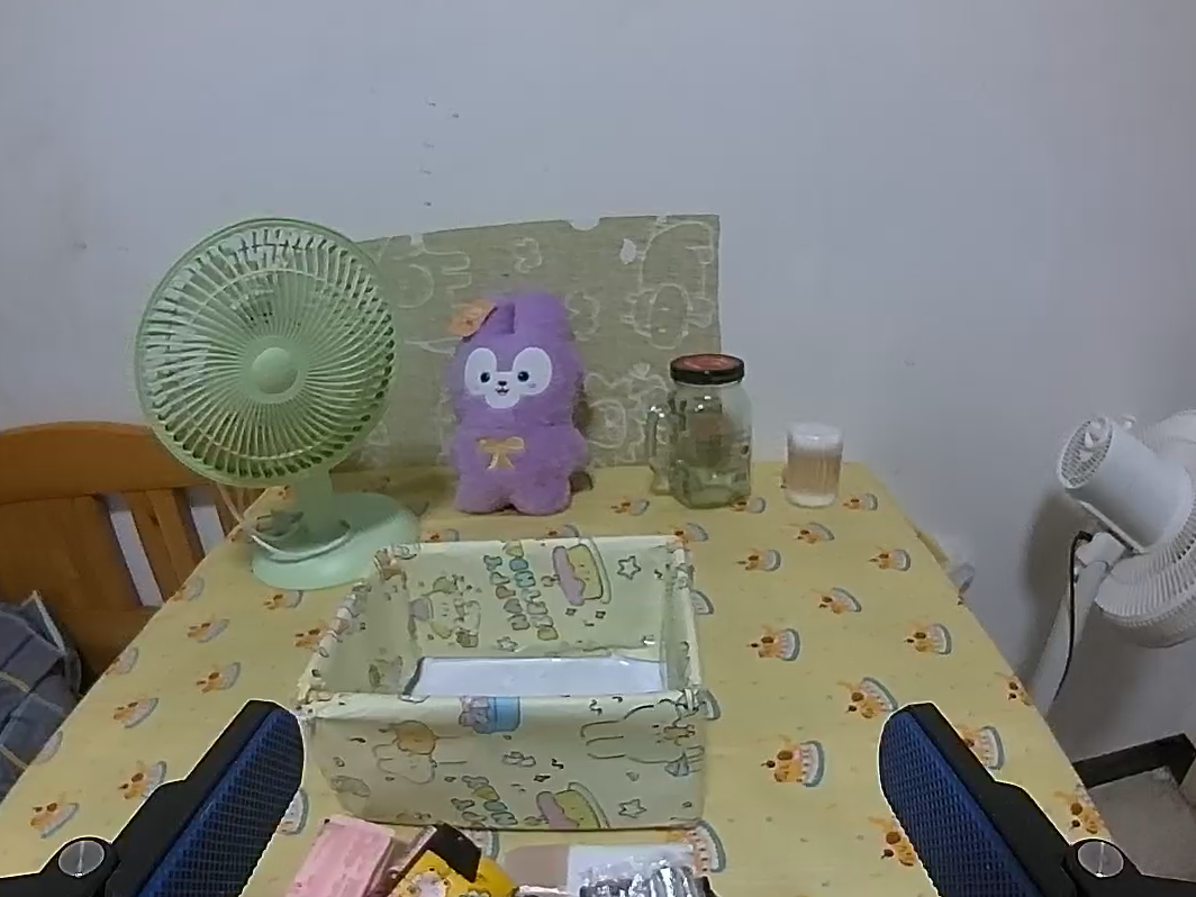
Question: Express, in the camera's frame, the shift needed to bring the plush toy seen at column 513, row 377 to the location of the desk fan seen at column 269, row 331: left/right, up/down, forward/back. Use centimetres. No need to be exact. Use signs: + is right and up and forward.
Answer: (-16, +0, -21)

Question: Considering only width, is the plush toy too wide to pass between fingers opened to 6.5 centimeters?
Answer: Yes

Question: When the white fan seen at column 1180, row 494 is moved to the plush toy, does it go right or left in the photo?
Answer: left

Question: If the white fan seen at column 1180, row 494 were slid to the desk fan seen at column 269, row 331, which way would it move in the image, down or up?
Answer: up

